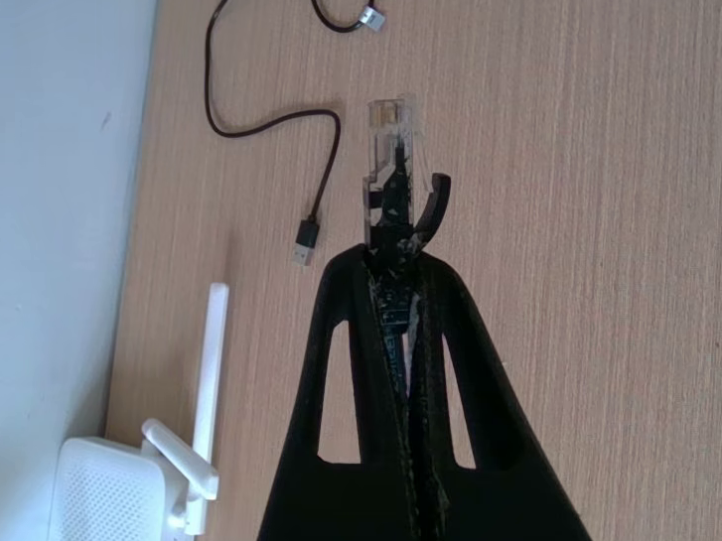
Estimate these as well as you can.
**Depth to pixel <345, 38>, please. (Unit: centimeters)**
approximately 43.2 cm

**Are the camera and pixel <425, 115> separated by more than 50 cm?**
no

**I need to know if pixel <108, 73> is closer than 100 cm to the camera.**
yes

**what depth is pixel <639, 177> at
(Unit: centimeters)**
approximately 32.5 cm

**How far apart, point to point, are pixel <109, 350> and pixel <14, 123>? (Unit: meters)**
approximately 0.182 m

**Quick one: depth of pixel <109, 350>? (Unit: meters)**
approximately 0.505 m

